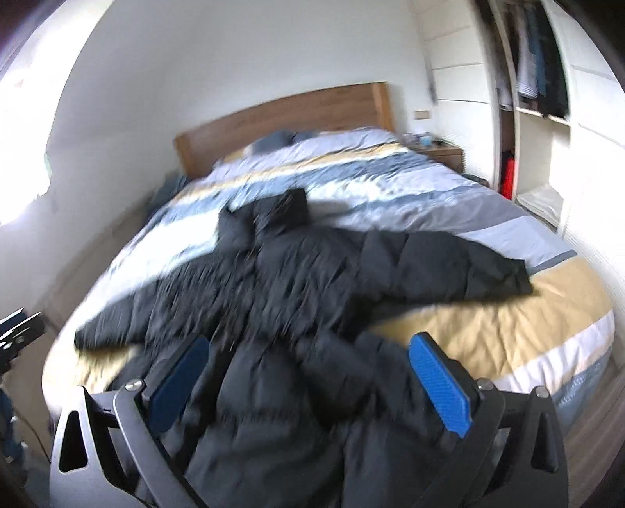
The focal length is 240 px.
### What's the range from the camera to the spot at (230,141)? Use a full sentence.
The depth at the spot at (230,141) is 174.1 cm.

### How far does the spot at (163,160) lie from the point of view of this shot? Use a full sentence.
From the viewpoint of this photo, the spot at (163,160) is 180.0 cm away.

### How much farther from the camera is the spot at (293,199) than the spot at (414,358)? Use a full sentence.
How much farther the spot at (293,199) is than the spot at (414,358) from the camera: 56.1 cm.

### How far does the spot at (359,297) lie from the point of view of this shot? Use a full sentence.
The camera is separated from the spot at (359,297) by 36.5 cm.

